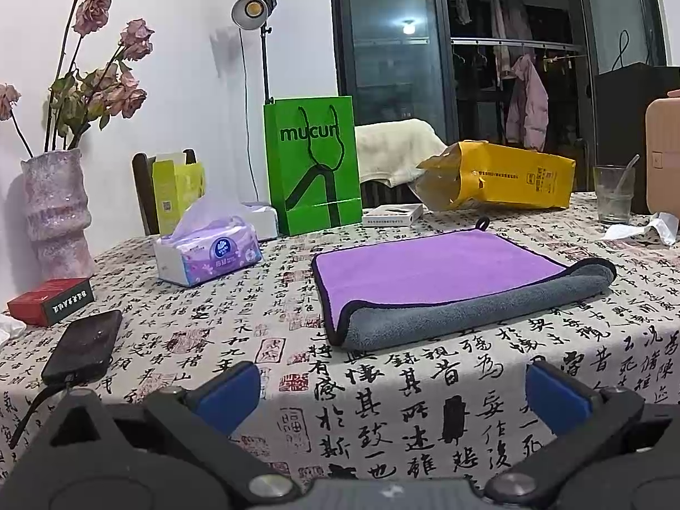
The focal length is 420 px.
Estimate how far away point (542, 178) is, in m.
0.84
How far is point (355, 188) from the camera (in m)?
0.89
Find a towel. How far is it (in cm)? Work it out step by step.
Location: (391, 151)
Edge pixels: (397, 121), (405, 182)
Size in pixels = √((405 - 397)² + (182 - 121)²) = 62 px
Physical size ≈ 27.4 cm
Distance = focal length · physical size / size in pixels = 420 · 27.4 / 62 = 185.6 cm
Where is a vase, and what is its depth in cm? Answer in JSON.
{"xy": [57, 214], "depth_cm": 55.0}
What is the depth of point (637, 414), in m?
0.08
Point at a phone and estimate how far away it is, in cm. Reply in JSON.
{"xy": [82, 354], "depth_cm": 31.5}
